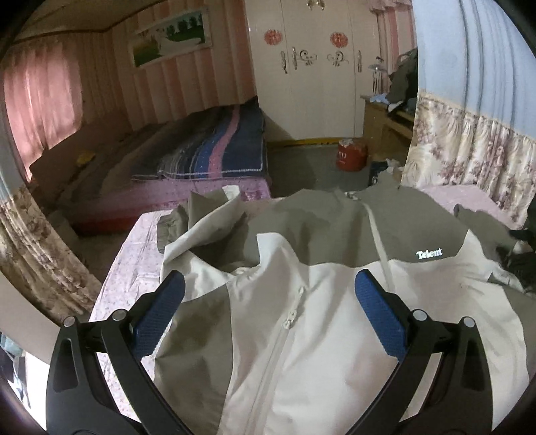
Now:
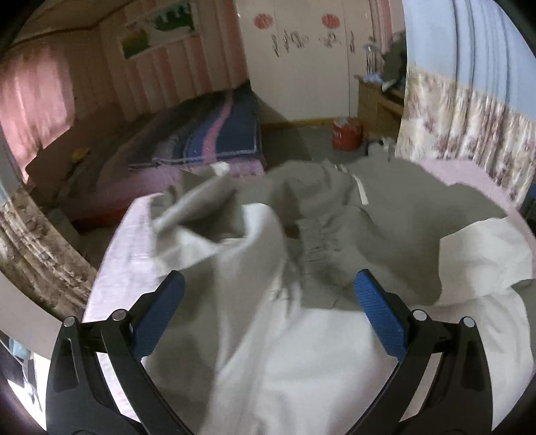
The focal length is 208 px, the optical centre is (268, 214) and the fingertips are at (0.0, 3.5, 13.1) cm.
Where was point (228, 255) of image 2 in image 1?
[241, 284]
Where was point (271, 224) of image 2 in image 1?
[284, 253]
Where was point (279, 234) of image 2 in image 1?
[293, 263]
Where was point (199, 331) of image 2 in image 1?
[210, 357]
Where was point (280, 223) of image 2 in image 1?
[293, 252]
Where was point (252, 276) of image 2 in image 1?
[264, 304]
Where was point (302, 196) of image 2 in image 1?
[315, 225]
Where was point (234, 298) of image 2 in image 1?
[245, 325]
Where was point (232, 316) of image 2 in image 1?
[243, 343]
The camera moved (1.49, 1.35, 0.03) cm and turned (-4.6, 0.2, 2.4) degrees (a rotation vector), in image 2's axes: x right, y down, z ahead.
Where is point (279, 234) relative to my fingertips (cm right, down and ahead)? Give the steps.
Match in image 1: (293, 263)
Lens distortion: small
Without the rotation = (293, 263) rotated by (4.6, -0.2, -2.4) degrees = (294, 245)
Parallax in x = 294 - 279 = 15 px
Pixels from centre = 294 - 268 = 26 px
Depth = (focal length * move right - pixels from centre * move ahead) / parallax = (208 * 1.49 - 26 * 0.03) / 15 = (309.92 - 0.78) / 15 = 309.14 / 15 = 20.6 cm
Right of the camera = (x - centre x) * depth / focal length = (279 - 268) * 20.6 / 208 = 1.1 cm
Down from the camera = (y - centre y) * depth / focal length = (234 - 214) * 20.6 / 208 = 2.0 cm
Offset = (right, down, depth) - fingertips = (1.1, 2.0, 20.6) - (0.0, 3.5, 13.1) = (1.1, -1.5, 7.5) cm
Between the fingers? no
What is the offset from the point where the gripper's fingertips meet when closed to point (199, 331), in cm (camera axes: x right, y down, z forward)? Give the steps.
Match in image 1: (210, 357)
Lens distortion: noticeable, but triangulation still works here
Without the rotation = (210, 357) rotated by (4.6, -0.2, -2.4) degrees = (218, 336)
Parallax in x = 218 - 199 = 19 px
Pixels from centre = 218 - 268 = -50 px
Depth = (focal length * move right - pixels from centre * move ahead) / parallax = (208 * 1.49 - (-50) * 0.03) / 19 = (309.92 - (-1.5)) / 19 = 311.42 / 19 = 16.4 cm
Right of the camera ~ -6.4 cm
Down from the camera ~ 10.9 cm
Offset = (right, down, depth) - fingertips = (-6.4, 10.9, 16.4) - (0.0, 3.5, 13.1) = (-6.4, 7.4, 3.3) cm
Between the fingers? no
